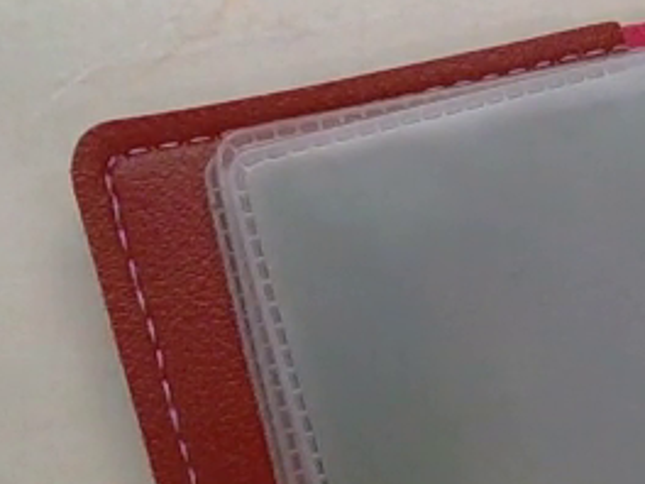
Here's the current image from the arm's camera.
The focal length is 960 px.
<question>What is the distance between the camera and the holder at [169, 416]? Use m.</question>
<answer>That's 0.101 m.</answer>
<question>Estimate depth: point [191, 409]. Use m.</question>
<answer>It's about 0.101 m away.</answer>
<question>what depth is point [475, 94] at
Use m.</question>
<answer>Close to 0.105 m.</answer>
